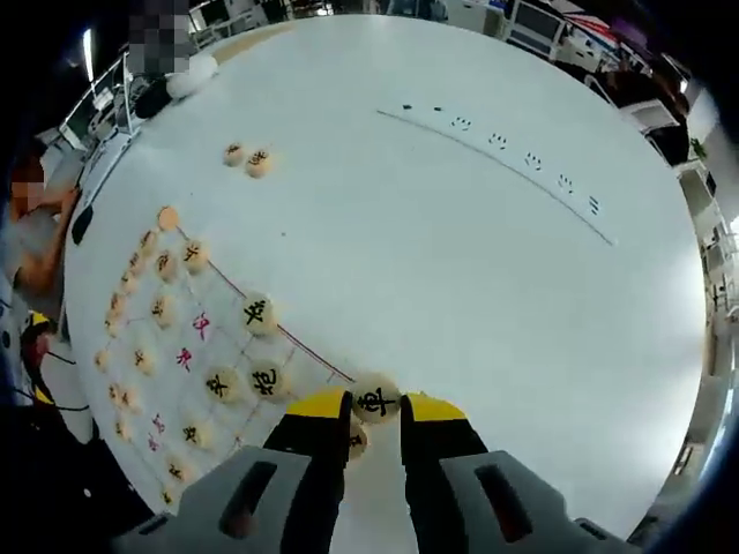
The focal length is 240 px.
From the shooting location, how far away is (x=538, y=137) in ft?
0.673

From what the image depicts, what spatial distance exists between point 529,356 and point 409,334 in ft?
0.291

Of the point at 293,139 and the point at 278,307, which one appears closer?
the point at 278,307

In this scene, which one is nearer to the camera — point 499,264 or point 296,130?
point 499,264

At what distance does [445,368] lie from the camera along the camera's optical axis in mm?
142

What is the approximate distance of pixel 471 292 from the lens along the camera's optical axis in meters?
0.156

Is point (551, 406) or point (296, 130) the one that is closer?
point (551, 406)

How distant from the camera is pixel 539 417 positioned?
0.409 feet

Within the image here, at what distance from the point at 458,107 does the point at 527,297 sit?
0.222 metres

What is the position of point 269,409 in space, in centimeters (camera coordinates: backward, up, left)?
(-13.7, -8.8, 7.1)

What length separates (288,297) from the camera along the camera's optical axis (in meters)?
0.160

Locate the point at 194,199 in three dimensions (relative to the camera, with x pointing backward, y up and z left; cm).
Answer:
(-19.7, 8.5, 19.2)

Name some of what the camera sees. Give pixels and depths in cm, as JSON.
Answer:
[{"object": "disc", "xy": [375, 401], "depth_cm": 10.8}, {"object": "white table", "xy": [485, 266], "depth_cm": 16.1}]

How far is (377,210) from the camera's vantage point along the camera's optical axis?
178 mm

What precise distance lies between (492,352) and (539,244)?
0.098 metres

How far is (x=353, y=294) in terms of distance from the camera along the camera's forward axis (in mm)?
159

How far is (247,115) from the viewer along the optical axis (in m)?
0.238

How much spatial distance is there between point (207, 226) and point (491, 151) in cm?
28.0
